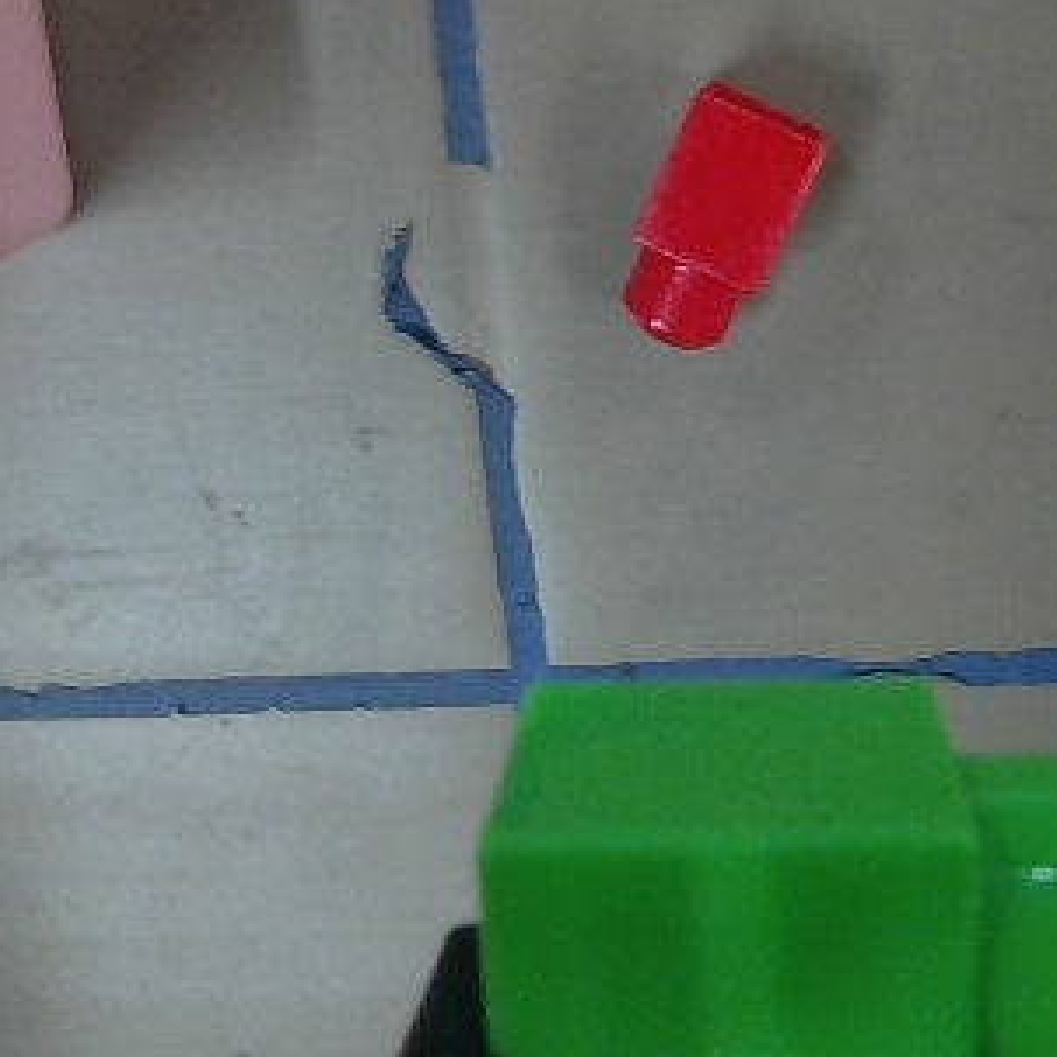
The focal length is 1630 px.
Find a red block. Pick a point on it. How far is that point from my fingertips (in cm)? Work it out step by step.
Where the fingertips would meet: at (840, 999), depth ~ 16.0 cm
Red block: at (740, 169), depth ~ 35.3 cm
Forward = object depth - fingertip depth = 35.3 - 16.0 = 19.3 cm
Right of the fingertips ~ -0.8 cm
Down from the fingertips ~ -11.1 cm
Distance = sqrt(forward**2 + right**2 + down**2) = sqrt(19.3**2 + (-0.8)**2 + (-11.1)**2) = 22.3 cm
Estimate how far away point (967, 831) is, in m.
0.121
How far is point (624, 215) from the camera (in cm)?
38.9
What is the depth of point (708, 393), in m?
0.399
